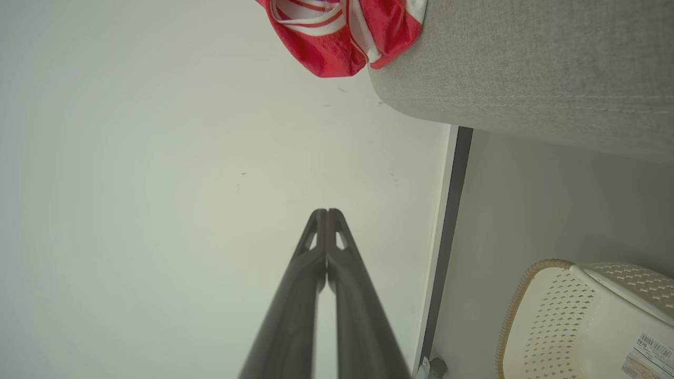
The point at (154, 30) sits 480 millimeters from the camera.
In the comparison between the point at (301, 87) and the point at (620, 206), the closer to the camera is the point at (620, 206).
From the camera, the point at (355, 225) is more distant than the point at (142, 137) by 164 millimeters.
